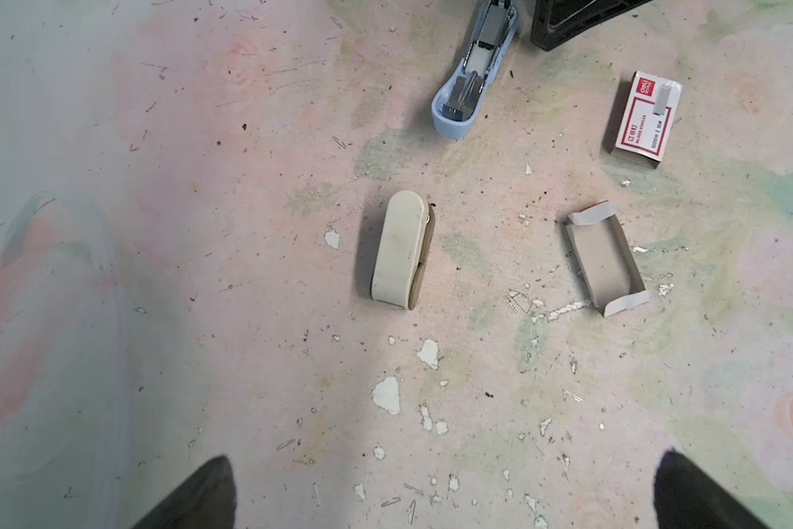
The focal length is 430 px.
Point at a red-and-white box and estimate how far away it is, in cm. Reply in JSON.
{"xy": [646, 122], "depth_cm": 27.2}
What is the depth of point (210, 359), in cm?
27.9
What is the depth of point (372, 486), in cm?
25.9
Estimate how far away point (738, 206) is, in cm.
27.3
